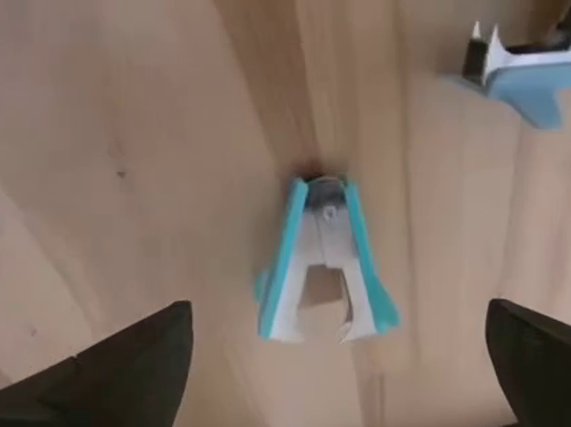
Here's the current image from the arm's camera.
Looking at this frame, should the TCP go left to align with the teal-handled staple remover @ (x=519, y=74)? Nope
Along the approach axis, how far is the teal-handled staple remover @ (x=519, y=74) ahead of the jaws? About 0.5 inches
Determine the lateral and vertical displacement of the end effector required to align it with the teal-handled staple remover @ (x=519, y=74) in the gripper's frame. 1.6 inches right, 2.3 inches up
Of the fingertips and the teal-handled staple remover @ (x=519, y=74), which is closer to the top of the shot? The teal-handled staple remover @ (x=519, y=74)
